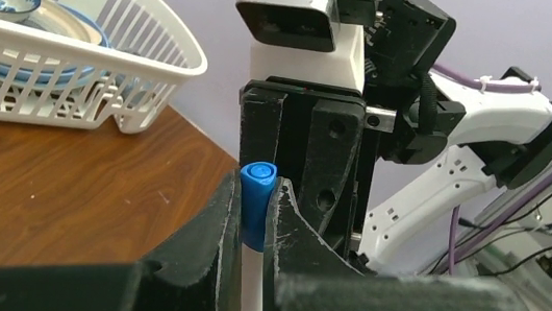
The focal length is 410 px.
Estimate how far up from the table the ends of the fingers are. about 33.1 cm
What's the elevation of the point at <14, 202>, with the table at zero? about 0.0 cm
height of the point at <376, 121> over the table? about 36.3 cm
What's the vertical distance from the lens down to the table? about 40.6 cm
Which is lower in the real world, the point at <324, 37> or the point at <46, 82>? the point at <46, 82>
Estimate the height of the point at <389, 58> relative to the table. about 38.4 cm
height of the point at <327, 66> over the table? about 36.7 cm
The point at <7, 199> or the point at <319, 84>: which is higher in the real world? the point at <319, 84>
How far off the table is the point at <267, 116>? about 33.5 cm
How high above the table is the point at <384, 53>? about 38.4 cm
